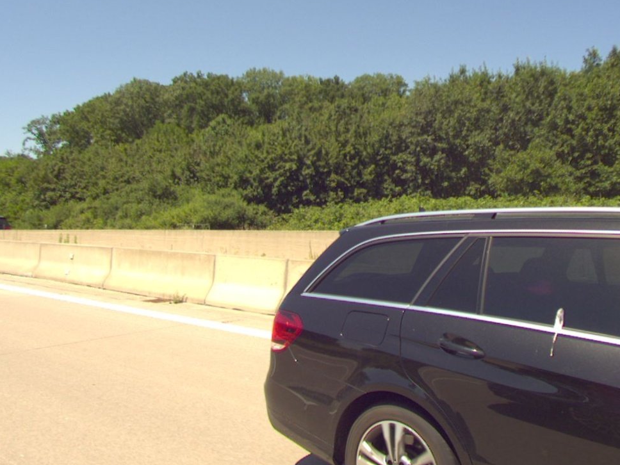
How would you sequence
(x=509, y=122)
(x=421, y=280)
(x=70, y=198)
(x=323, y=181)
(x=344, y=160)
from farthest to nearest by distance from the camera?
(x=70, y=198) > (x=344, y=160) > (x=323, y=181) > (x=509, y=122) > (x=421, y=280)

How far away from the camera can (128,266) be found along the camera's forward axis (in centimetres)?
1292

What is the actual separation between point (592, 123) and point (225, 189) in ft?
104

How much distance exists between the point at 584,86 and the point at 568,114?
4.92 metres

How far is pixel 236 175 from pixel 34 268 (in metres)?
41.2

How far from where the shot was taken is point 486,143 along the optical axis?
5432cm

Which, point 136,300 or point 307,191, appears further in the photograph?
point 307,191

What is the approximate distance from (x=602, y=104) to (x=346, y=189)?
22.5 m

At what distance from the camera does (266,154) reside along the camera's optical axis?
2217 inches

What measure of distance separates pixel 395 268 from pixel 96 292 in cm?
1014

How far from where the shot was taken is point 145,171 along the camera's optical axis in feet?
221

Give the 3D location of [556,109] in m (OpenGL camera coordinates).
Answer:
(20.27, 9.81, -51.14)

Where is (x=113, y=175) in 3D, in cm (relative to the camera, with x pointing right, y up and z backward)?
(-2176, 623, -7250)

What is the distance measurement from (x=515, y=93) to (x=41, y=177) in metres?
55.0

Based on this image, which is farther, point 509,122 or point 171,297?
point 509,122

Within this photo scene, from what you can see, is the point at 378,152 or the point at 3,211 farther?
the point at 3,211

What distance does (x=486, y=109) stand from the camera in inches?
2173

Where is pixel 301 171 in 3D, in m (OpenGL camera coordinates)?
(-0.68, 5.30, -57.48)

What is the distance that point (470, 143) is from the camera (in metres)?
54.6

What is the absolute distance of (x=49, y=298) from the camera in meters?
12.2

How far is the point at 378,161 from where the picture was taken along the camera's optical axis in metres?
59.0

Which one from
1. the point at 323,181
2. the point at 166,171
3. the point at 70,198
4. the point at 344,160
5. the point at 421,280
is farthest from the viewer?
the point at 70,198

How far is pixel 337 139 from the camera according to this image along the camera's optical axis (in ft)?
200
